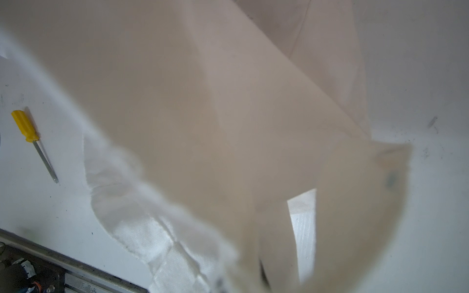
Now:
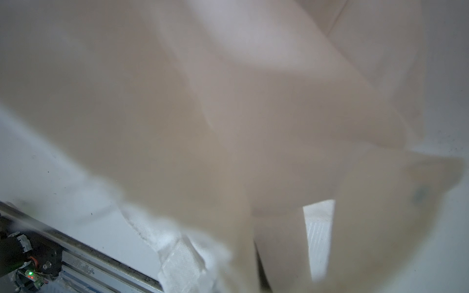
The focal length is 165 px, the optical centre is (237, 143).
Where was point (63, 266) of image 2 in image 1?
[66, 289]
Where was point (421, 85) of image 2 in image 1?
[372, 88]
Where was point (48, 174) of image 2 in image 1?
[50, 199]
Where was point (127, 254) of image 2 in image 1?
[128, 270]
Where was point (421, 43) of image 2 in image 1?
[367, 52]
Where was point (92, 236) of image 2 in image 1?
[93, 256]
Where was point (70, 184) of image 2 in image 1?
[71, 207]
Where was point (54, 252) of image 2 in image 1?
[57, 275]
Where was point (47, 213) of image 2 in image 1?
[50, 237]
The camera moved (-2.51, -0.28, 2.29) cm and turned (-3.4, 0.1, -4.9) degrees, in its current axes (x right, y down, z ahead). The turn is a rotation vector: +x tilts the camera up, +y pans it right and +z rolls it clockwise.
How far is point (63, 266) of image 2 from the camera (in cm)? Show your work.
Same point in image 1: (66, 289)
Lens distortion: small, but non-square pixels can throw off triangulation
Depth: about 34.0 cm
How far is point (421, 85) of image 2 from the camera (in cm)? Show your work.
Same point in image 1: (372, 88)
Lens distortion: small
Corrected for the turn = (372, 88) rotated by (3.4, -0.1, 4.9) degrees = (379, 89)
Disparity in x = 379 - 421 = -42 px
Pixels from centre = 379 - 237 = 142 px
Depth = (focal length * move right - pixels from centre * move ahead) / disparity = (165 * (-2.51) - 142 * 2.29) / (-42) = (-414.15 - 325.18) / (-42) = -739.33 / (-42) = 17.6 cm
